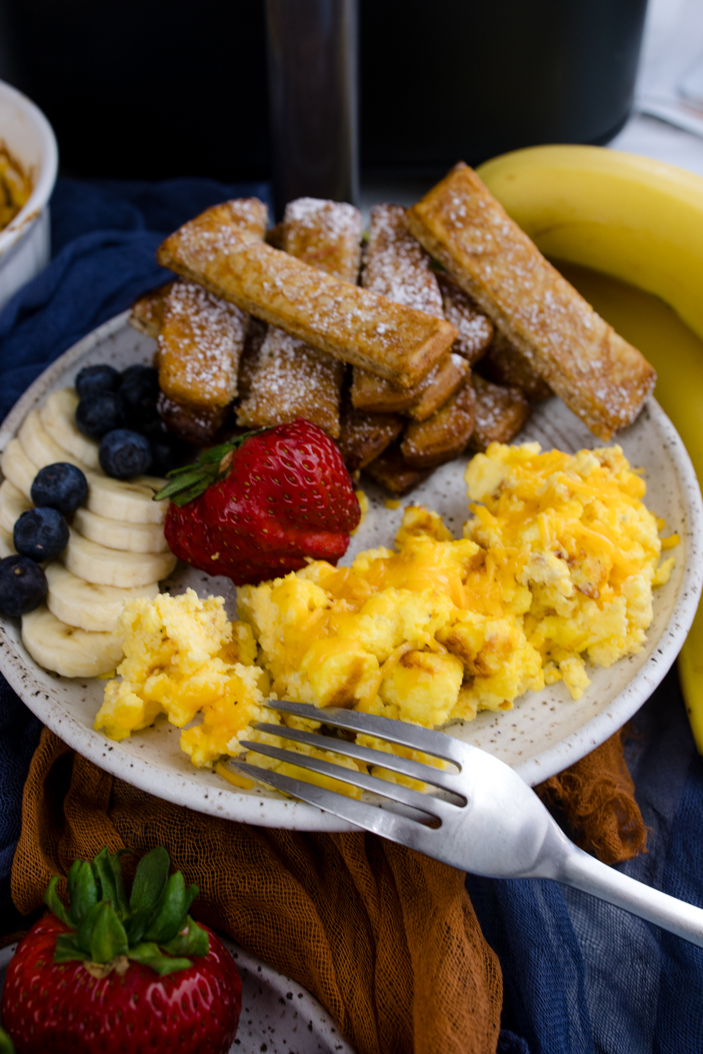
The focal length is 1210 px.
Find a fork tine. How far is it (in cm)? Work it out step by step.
Position in the image: (355, 780)
Edges: (241, 740), (454, 807)
Size in the image = sqrt((454 - 241)**2 + (807 - 740)**2) = 223 px
Actual size ~ 5.1 cm
Distance from the camera = focal length * actual size / size in the image = 1210 * 5.1 / 223 = 27.7 cm
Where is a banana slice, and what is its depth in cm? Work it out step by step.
Position in the image: (89, 600)
Edges: (47, 595), (155, 595)
Size in the image = 155 - 47 = 108 px
Actual size ~ 2.9 cm
Distance from the camera = focal length * actual size / size in the image = 1210 * 2.9 / 108 = 32.5 cm
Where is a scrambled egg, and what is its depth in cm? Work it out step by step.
Position in the image: (416, 611)
Edges: (100, 712), (674, 536)
Size in the image = sqrt((674 - 100)**2 + (712 - 536)**2) = 600 px
Actual size ~ 15.4 cm
Distance from the camera = focal length * actual size / size in the image = 1210 * 15.4 / 600 = 31.1 cm
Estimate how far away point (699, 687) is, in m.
0.346
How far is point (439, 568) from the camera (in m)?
0.316
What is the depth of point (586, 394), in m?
0.367
